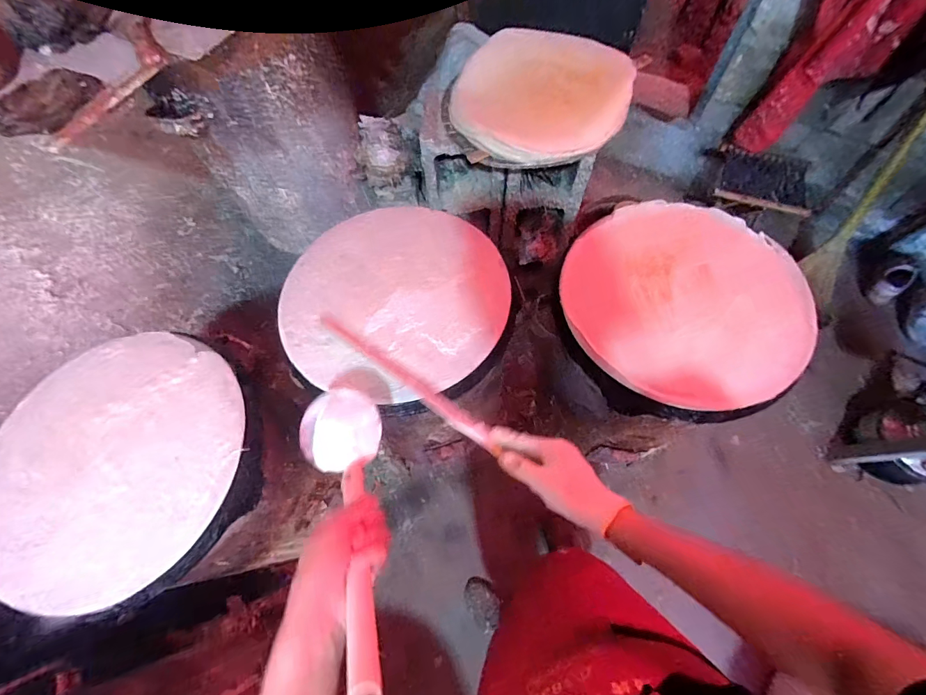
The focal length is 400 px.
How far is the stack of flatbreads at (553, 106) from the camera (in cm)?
83.9
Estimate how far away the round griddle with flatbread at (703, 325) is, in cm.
61.9
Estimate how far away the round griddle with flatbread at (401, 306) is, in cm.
64.1
